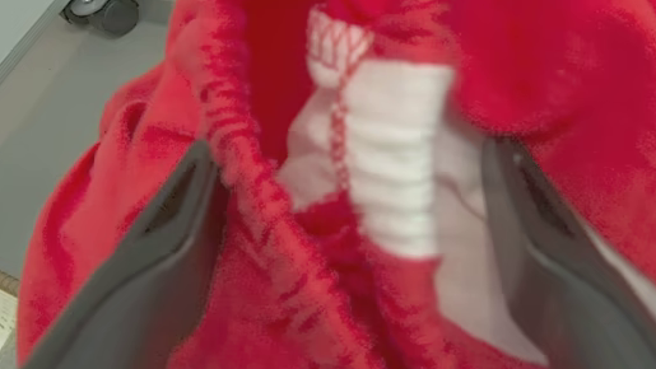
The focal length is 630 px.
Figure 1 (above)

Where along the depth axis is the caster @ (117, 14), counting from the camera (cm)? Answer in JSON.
{"estimate_cm": 78.4}
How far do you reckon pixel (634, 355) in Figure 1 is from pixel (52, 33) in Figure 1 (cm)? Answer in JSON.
{"estimate_cm": 86.1}
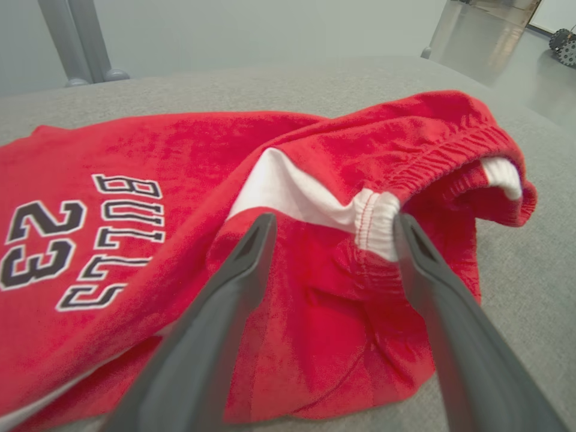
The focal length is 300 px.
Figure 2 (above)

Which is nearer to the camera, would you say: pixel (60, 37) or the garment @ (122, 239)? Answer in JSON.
{"estimate": "garment @ (122, 239)"}
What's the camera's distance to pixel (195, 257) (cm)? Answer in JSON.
{"estimate_cm": 11.8}
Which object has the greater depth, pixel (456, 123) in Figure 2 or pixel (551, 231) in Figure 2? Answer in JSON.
{"estimate": "pixel (551, 231) in Figure 2"}
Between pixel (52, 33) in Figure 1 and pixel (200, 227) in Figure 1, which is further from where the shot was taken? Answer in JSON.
{"estimate": "pixel (52, 33) in Figure 1"}
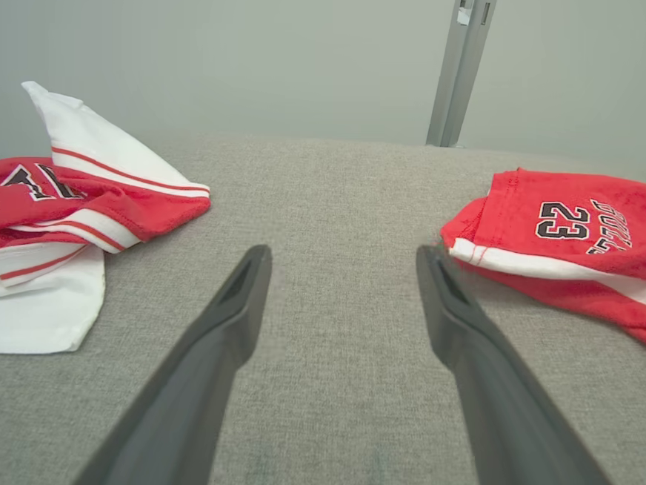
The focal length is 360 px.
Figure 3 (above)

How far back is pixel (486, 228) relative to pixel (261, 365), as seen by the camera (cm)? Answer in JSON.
{"estimate_cm": 6.2}
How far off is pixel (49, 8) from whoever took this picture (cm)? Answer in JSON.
{"estimate_cm": 61.9}
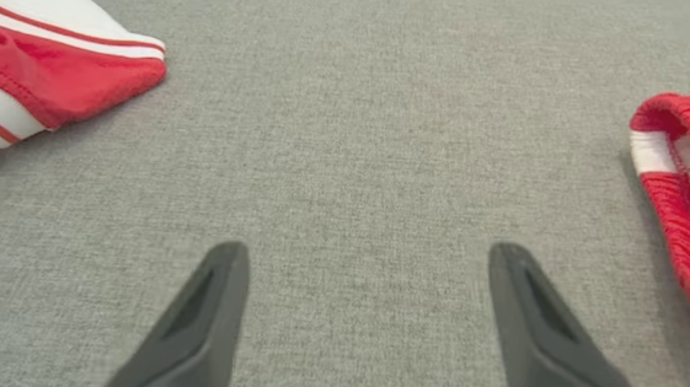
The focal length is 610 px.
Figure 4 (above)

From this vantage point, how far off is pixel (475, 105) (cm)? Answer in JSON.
{"estimate_cm": 26.4}
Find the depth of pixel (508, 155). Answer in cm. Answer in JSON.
{"estimate_cm": 23.8}
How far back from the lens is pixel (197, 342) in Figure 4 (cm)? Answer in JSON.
{"estimate_cm": 7.9}
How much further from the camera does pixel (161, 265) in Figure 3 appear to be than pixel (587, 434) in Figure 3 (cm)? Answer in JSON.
{"estimate_cm": 7.6}
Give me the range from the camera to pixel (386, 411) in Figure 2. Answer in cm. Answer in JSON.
{"estimate_cm": 12.4}
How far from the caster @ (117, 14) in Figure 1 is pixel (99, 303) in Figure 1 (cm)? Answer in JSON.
{"estimate_cm": 78.6}
